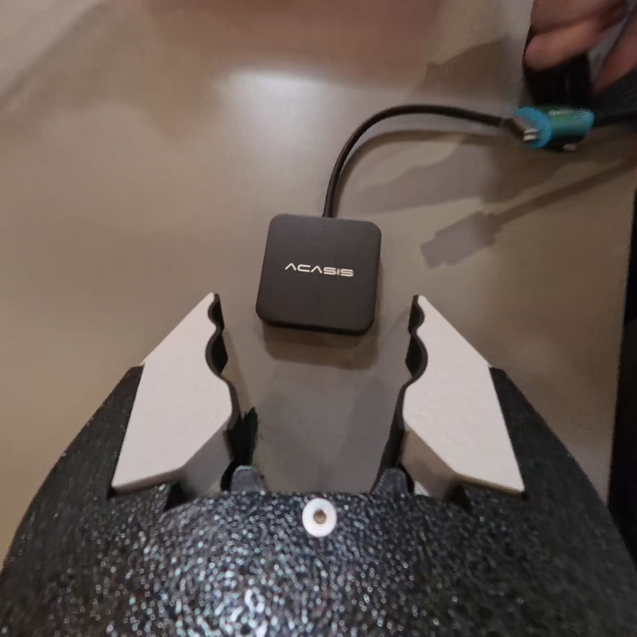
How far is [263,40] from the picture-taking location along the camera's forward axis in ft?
0.634

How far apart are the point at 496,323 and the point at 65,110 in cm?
30.0

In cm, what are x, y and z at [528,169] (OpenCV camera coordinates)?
(12.4, -8.7, 16.8)

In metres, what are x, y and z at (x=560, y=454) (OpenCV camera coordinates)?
(0.055, 0.031, 0.064)

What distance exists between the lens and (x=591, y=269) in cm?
15.5

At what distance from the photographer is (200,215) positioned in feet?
0.556

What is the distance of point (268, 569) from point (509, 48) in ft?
0.943

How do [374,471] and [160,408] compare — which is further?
[374,471]

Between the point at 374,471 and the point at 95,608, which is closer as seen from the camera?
the point at 95,608

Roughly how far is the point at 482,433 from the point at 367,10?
27.0 centimetres

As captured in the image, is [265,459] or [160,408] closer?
[160,408]

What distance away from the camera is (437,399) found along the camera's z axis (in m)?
0.077

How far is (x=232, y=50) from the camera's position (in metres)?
0.193

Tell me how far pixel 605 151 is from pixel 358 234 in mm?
159

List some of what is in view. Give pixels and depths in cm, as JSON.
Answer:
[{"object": "grey table", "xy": [107, 203], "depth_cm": 17.3}, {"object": "black square switch", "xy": [318, 276], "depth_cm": 14.6}, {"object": "blue-collared HDMI plug", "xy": [548, 127], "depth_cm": 11.2}]

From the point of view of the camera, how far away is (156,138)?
18.1cm

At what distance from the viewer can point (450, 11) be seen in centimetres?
19.3

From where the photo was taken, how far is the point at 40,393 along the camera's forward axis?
0.151 m
